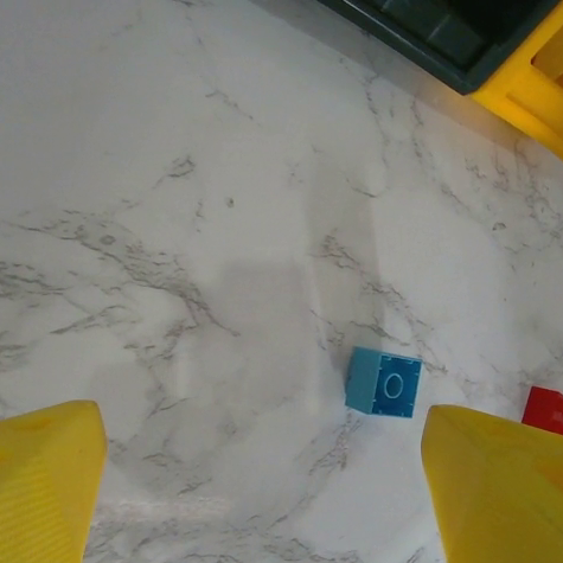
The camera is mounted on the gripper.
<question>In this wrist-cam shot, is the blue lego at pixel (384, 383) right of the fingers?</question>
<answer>yep</answer>
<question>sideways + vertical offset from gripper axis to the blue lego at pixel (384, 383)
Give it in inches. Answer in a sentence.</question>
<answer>Move the gripper 2.4 inches to the right and 3.5 inches down.</answer>
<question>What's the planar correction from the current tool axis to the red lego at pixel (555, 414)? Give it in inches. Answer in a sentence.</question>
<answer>The gripper should go 8.0 inches to the right and 6.6 inches down.</answer>
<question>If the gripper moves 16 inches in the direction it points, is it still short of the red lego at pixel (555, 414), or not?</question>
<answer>nope</answer>
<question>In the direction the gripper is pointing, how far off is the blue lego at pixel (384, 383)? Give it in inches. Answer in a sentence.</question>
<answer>The approach-axis offset between the TCP and the blue lego at pixel (384, 383) is 4.4 inches.</answer>
